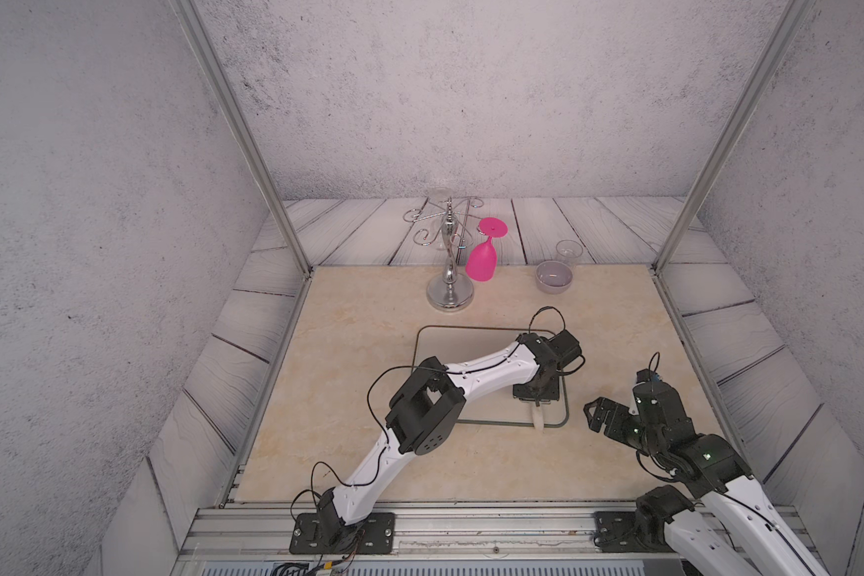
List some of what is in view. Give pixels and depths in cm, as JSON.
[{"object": "purple translucent bowl", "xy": [553, 276], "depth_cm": 116.7}, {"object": "silver metal cup rack", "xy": [451, 290], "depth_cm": 115.2}, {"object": "pink plastic goblet", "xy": [481, 265], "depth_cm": 103.5}, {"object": "clear plastic cup", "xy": [570, 251], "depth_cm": 121.7}, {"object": "right aluminium frame post", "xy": [749, 116], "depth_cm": 87.7}]
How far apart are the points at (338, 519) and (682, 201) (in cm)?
116.2
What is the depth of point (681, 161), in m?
0.994
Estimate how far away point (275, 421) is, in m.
0.904
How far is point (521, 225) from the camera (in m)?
1.152
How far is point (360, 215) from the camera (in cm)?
112.9
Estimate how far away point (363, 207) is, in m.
1.106
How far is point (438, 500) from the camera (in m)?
0.804
